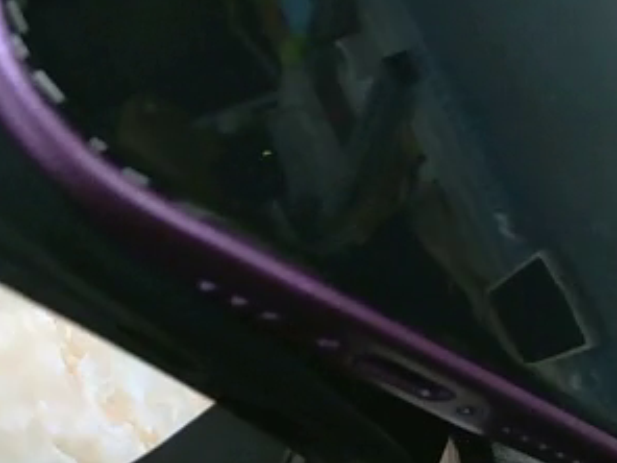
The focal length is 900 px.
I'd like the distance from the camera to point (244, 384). About 6.6 cm.
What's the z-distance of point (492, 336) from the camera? Point (492, 336) sits about 6.6 cm away.
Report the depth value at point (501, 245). Roughly 6.8 cm.
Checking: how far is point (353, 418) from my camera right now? About 7.2 cm from the camera.
